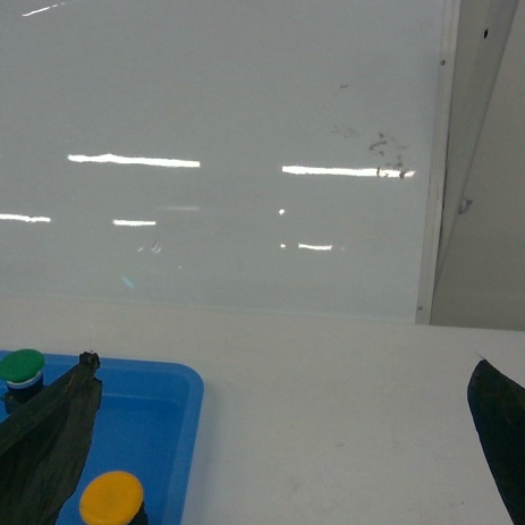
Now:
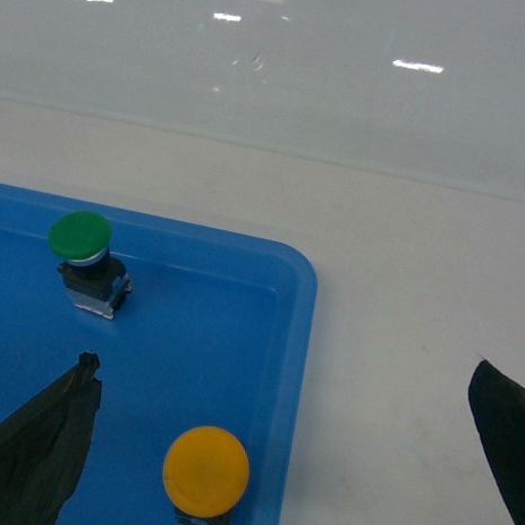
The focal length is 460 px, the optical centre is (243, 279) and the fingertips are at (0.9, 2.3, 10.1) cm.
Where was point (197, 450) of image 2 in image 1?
[105, 485]
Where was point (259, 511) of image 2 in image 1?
out of view
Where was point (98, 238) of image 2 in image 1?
[34, 364]
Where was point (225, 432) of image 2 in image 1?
[126, 473]
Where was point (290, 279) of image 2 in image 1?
[184, 388]
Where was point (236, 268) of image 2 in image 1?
[143, 387]
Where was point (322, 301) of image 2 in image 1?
[211, 403]
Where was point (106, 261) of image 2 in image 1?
[40, 384]
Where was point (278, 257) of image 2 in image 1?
[174, 374]
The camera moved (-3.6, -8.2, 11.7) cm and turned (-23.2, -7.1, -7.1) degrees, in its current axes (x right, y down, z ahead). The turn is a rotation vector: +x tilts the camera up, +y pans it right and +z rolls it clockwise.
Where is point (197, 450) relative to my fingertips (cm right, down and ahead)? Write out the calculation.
Match in image 1: (105, 485)
Lens distortion: small
Without the rotation = (105, 485) rotated by (23.2, 7.1, 7.1) degrees = (163, 271)
Parallax in y = 271 - 450 = -179 px
Pixels from centre = 271 - 279 = -8 px
Depth = (focal length * move down - pixels from centre * move ahead) / parallax = (460 * (-8.2) - (-8) * 11.7) / (-179) = (-3772 - (-93.6)) / (-179) = -3678.4 / (-179) = 20.5 cm
Right of the camera = (x - centre x) * depth / focal length = (197 - 243) * 20.5 / 460 = -2.0 cm
Down from the camera = (y - centre y) * depth / focal length = (450 - 279) * 20.5 / 460 = 7.6 cm
Offset = (right, down, depth) - fingertips = (-2.0, 7.6, 20.5) - (0.9, 2.3, 10.1) = (-2.9, 5.3, 10.4) cm
Between the fingers? no
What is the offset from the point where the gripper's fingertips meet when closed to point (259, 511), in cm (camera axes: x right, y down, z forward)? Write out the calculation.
Match in image 1: out of view, so can't triangulate
Estimated depth ~ 23.5 cm
Right of the camera = (x - centre x) * depth / focal length = (259 - 243) * 23.5 / 460 = 0.8 cm
Down from the camera = (y - centre y) * depth / focal length = (511 - 279) * 23.5 / 460 = 11.9 cm
Offset = (right, down, depth) - fingertips = (0.8, 11.9, 23.5) - (0.9, 2.3, 10.1) = (-0.1, 9.6, 13.4) cm
Between the fingers? no
